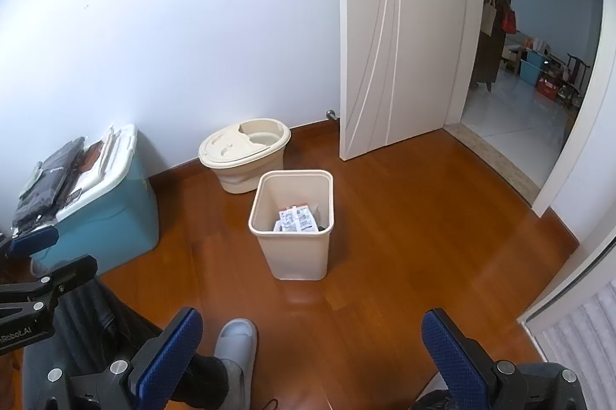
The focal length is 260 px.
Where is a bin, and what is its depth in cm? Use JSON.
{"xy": [296, 255], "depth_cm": 68.0}
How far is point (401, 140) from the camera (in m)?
1.262
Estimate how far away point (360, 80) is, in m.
0.880
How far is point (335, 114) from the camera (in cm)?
124.6
